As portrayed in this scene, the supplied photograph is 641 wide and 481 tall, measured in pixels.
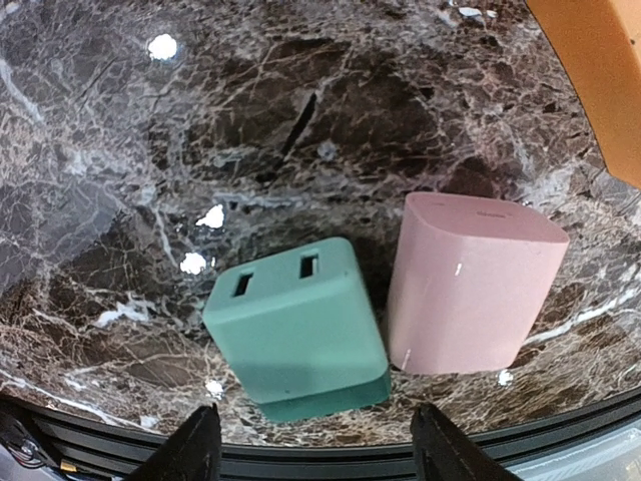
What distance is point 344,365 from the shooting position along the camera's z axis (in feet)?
0.271

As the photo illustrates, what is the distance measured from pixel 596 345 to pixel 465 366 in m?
0.105

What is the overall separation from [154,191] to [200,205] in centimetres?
1.4

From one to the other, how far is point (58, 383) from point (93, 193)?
0.387 feet

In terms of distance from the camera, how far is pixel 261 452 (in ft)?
0.492

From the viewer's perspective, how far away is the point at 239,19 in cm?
6.9

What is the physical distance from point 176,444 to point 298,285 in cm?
4.8

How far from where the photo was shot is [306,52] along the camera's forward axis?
7.3 centimetres

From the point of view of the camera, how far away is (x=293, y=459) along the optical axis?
6.08 inches

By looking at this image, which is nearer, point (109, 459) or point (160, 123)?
point (160, 123)

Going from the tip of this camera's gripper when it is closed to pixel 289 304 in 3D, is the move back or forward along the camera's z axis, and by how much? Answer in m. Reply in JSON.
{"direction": "back", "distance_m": 0.017}

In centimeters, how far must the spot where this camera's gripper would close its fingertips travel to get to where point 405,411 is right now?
5.9

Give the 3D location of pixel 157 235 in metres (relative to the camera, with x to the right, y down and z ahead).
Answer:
(-0.046, -0.002, 0.095)

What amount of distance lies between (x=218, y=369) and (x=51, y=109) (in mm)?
106

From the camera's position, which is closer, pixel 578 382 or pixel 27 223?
pixel 27 223

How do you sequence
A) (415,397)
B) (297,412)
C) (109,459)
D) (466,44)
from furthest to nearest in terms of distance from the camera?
(109,459) → (415,397) → (297,412) → (466,44)

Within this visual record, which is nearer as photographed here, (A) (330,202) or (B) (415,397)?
(A) (330,202)

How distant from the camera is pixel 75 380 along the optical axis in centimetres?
13.1

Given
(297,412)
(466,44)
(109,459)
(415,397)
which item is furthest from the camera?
(109,459)

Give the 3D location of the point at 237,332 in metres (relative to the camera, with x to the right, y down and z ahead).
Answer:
(-0.018, 0.022, 0.080)

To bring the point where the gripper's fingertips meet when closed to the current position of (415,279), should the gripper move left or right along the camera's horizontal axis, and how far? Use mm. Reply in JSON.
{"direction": "right", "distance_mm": 21}

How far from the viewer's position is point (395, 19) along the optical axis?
0.226 ft

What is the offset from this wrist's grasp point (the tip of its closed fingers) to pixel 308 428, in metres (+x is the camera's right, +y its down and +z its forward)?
(-0.004, 0.029, 0.046)

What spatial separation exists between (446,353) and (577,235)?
0.067 m

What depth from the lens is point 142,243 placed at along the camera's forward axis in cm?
9.6

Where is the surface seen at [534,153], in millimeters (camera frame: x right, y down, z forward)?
(64, -25, 83)

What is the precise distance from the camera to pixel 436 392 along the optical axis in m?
0.128
